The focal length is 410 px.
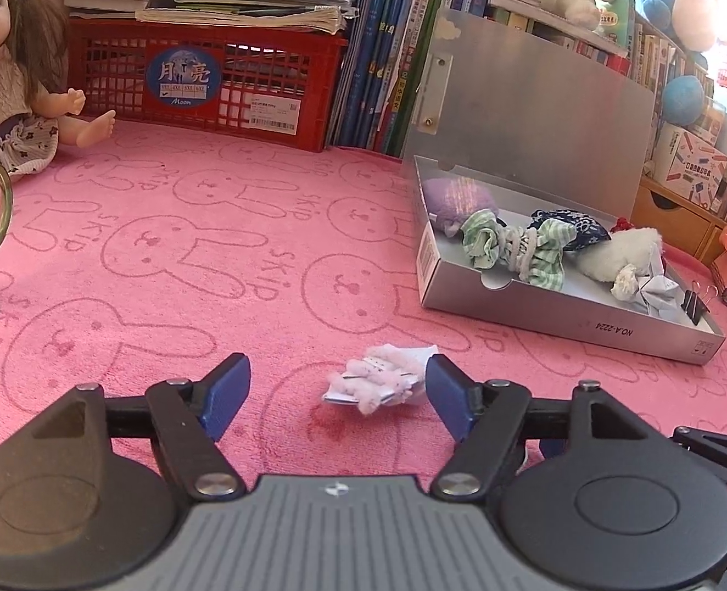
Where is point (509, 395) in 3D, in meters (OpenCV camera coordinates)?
(0.038, 0.026, 0.100)

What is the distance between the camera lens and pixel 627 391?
0.233 metres

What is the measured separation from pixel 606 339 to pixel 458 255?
13.4 cm

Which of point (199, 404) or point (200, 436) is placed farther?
point (199, 404)

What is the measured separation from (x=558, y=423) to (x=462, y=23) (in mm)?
464

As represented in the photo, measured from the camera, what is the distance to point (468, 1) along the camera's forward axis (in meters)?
0.386

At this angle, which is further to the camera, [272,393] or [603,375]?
[603,375]

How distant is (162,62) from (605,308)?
1.743 feet

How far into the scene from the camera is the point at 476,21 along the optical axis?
392 millimetres

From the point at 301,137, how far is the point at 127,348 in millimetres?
350

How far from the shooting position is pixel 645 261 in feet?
0.992

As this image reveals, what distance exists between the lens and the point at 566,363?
24.4cm

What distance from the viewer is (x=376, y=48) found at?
1.355 feet

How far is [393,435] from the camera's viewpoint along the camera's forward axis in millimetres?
176

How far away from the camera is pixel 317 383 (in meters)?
0.190

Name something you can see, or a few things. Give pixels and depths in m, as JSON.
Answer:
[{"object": "open silver box", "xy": [569, 312], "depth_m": 0.250}, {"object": "red crate", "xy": [208, 79], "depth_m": 0.418}]

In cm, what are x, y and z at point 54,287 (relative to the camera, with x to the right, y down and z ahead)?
(-17.7, -0.1, 18.8)

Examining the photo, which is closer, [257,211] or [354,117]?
[257,211]
